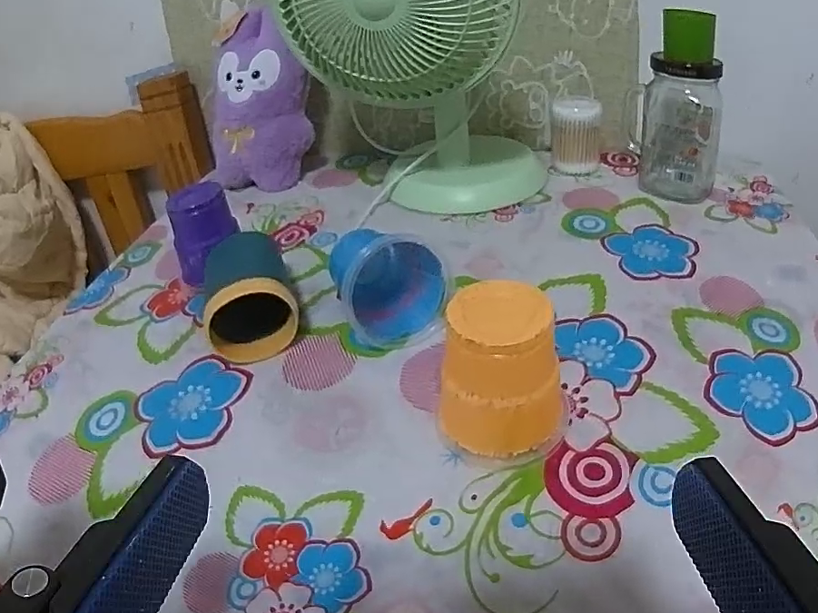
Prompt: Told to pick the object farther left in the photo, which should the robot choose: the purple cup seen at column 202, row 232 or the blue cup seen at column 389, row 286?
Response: the purple cup

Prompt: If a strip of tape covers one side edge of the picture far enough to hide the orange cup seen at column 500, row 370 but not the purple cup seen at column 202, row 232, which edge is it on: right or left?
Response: right

